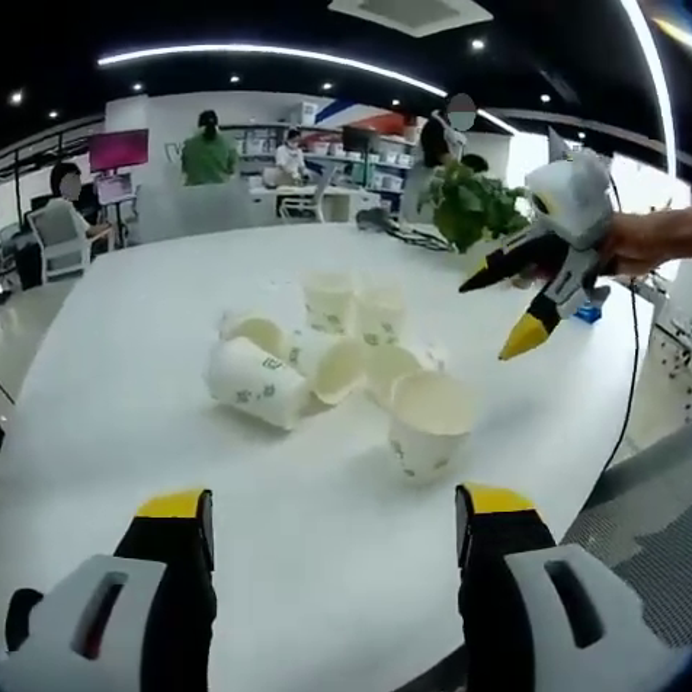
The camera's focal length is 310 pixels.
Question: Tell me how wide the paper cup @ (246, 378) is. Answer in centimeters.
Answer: 5.8 cm

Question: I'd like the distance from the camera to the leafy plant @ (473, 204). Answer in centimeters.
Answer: 66.9 cm

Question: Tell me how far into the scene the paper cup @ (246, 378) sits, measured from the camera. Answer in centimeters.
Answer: 26.9 cm

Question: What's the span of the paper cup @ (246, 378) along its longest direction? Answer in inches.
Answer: 3.9 in

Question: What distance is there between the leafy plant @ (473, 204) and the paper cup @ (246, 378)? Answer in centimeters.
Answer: 71.5 cm

